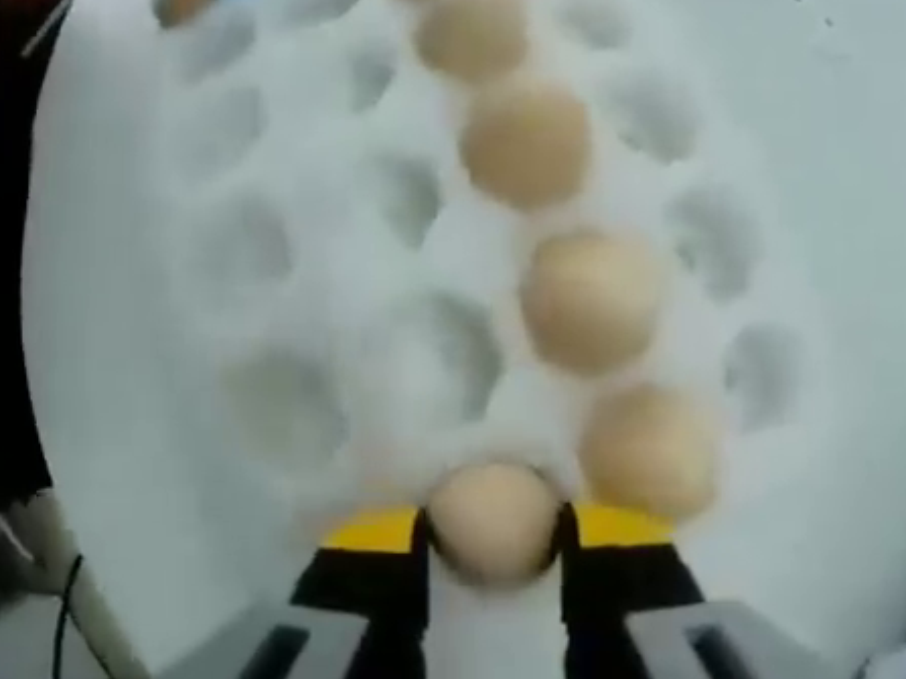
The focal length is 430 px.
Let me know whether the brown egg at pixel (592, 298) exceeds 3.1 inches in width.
No
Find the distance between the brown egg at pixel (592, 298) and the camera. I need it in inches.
4.5 inches
